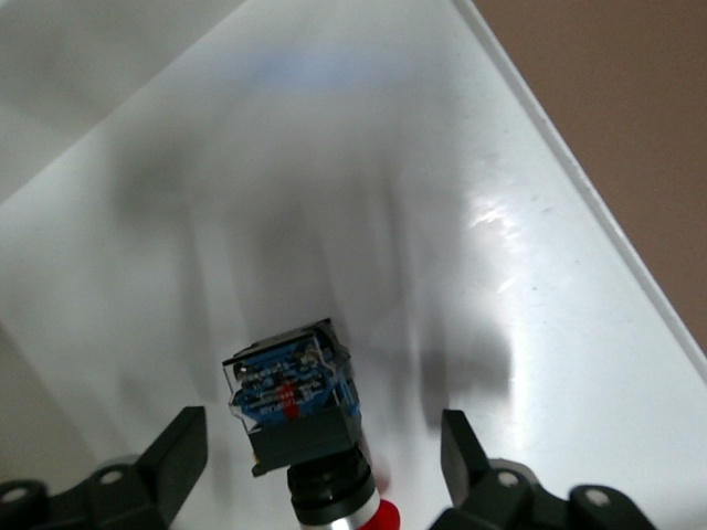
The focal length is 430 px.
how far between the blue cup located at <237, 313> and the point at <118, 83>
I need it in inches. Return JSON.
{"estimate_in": null}
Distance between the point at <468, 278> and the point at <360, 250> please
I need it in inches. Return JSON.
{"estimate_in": 1.5}
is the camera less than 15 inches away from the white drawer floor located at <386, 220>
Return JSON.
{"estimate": true}
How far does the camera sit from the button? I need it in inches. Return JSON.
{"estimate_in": 5.3}
